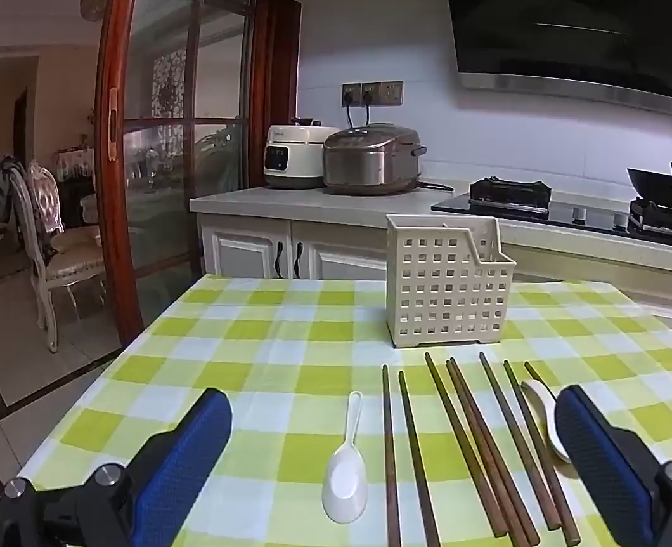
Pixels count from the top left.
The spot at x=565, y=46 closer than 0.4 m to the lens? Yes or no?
No.
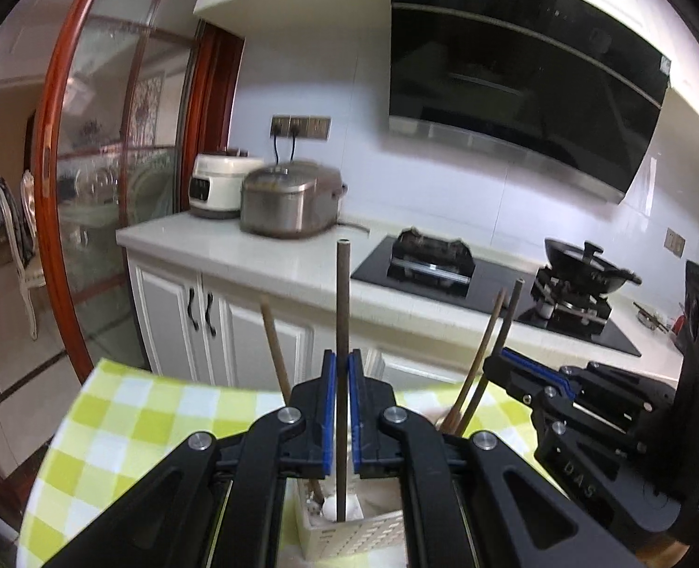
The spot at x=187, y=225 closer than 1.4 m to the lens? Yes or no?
Yes.
